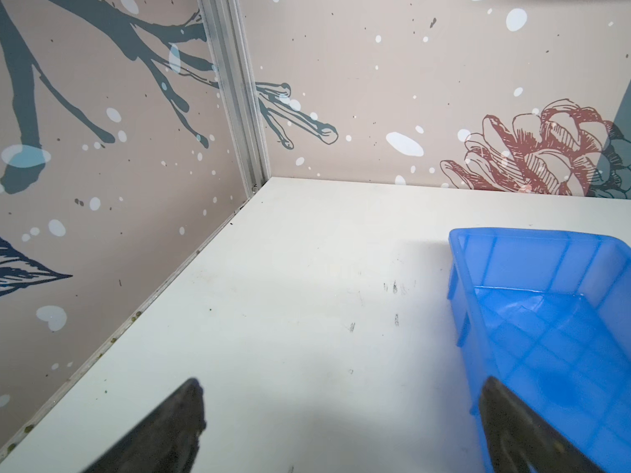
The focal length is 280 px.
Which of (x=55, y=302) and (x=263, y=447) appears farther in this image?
(x=55, y=302)

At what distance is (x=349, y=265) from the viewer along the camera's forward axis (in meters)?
0.31

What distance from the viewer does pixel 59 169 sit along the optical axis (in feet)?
0.90

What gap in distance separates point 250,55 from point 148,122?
20.1 centimetres

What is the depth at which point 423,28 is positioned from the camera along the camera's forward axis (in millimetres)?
365

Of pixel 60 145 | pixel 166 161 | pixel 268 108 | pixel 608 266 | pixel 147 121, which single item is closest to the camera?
pixel 608 266

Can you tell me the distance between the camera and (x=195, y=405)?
0.311 feet

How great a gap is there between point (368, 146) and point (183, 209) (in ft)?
0.99

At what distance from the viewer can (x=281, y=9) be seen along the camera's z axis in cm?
40.5

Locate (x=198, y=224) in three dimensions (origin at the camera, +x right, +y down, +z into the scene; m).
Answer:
(-0.177, -0.018, 0.444)

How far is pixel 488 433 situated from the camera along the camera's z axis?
8.6cm

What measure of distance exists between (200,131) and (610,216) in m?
0.56

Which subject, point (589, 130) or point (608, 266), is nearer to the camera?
point (608, 266)

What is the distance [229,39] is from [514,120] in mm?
433

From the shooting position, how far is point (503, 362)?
0.20 metres

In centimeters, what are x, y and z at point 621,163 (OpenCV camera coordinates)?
(44.4, -9.8, 36.6)

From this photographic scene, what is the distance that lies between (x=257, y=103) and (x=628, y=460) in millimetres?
551

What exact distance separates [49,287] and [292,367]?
23.6 centimetres

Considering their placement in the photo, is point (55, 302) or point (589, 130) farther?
point (589, 130)

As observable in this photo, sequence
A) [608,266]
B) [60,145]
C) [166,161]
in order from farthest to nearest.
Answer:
[166,161] > [60,145] > [608,266]

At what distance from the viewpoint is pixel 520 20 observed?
0.33 metres

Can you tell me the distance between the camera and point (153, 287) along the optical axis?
1.251ft

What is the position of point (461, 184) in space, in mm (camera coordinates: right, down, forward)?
(247, -82, 450)
